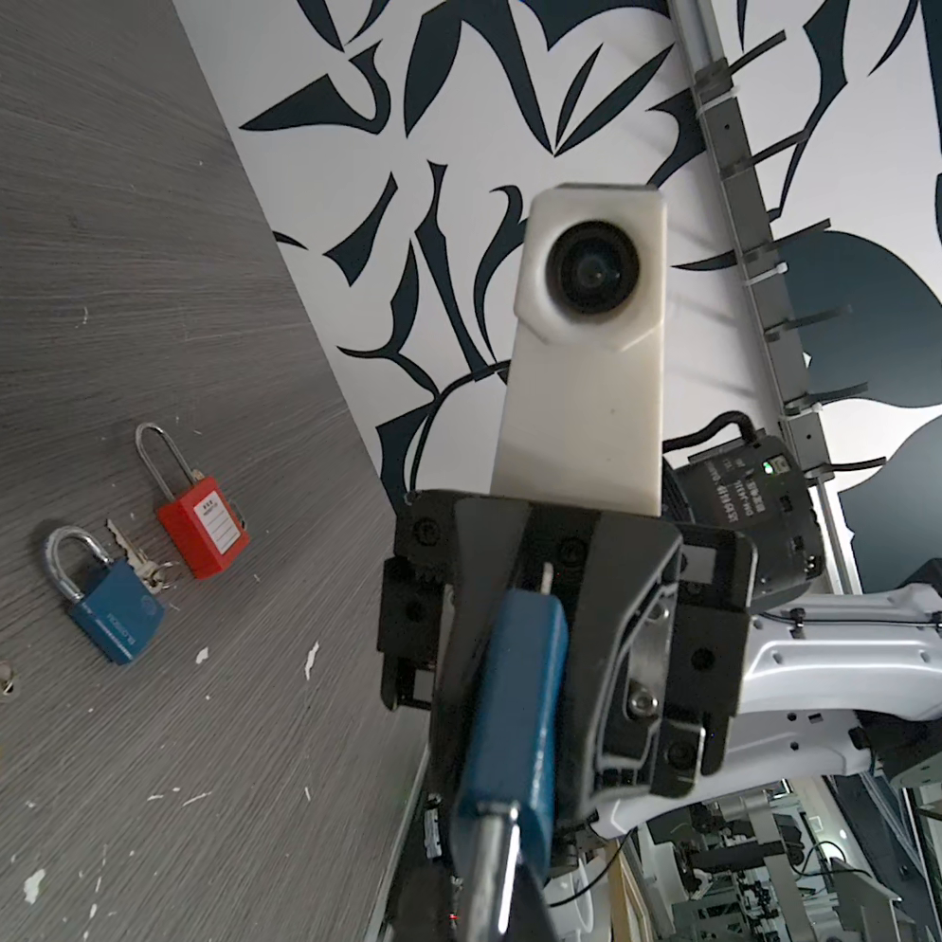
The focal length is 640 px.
1. Which half of the frame is the worse place to drop a tool that must not touch the red padlock @ (x=208, y=531), left or right?
Left
2. If you pull the blue padlock @ (x=119, y=613) toward the centre of the photo, on which side of it are you, left or right?
Right
